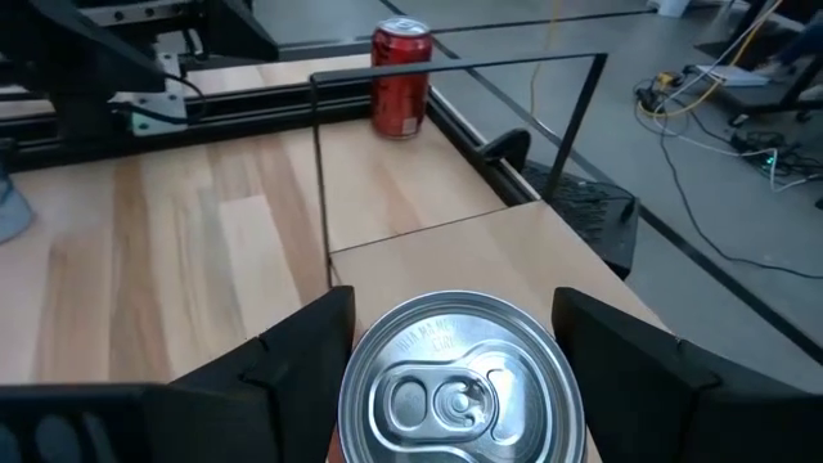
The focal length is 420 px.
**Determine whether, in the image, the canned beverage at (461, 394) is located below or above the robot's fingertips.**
In the image, the canned beverage at (461, 394) is below the robot's fingertips.

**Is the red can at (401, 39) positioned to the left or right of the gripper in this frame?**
Left!

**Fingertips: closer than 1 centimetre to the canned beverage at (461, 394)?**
no

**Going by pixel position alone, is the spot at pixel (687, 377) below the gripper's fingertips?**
Yes.

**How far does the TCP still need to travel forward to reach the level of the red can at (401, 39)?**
Estimated 36.9 centimetres.

